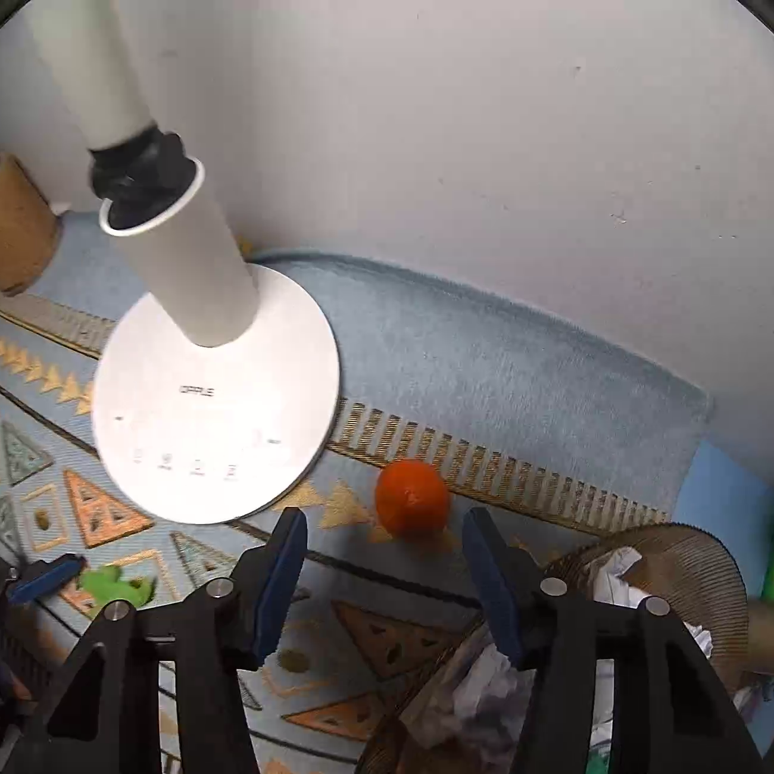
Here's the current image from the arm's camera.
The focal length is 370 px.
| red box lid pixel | No red box lid visible |
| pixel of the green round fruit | Green round fruit not visible |
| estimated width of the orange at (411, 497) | 3.6 cm |
